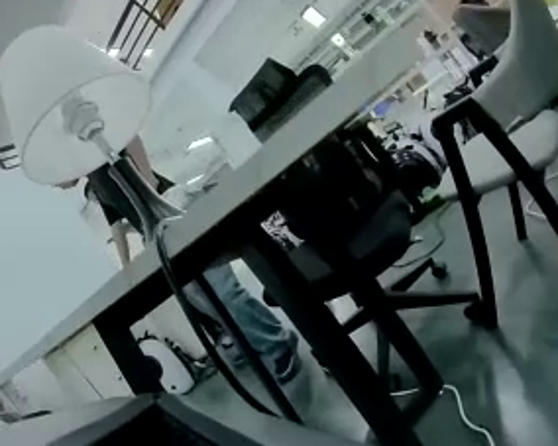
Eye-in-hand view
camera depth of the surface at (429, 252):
151.1 cm
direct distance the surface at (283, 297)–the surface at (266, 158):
22.3 cm
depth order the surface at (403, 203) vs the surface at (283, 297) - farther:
The surface at (403, 203)
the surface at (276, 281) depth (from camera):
33.6 cm
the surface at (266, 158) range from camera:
14.8 cm
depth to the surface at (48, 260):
180.8 cm
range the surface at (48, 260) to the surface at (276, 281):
229.3 cm
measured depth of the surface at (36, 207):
193.0 cm
